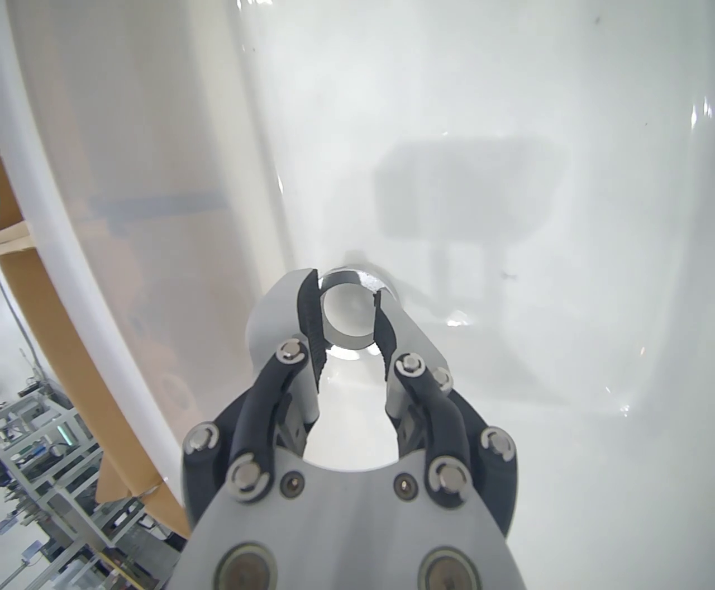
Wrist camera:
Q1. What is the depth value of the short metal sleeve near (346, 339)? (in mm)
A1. Approximately 160 millimeters

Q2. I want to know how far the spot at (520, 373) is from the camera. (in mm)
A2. Approximately 132 millimeters

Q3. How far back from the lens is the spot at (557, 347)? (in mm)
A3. Approximately 121 millimeters

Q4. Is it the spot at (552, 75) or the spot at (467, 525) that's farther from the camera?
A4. The spot at (552, 75)

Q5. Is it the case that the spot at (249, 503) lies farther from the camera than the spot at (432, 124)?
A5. No

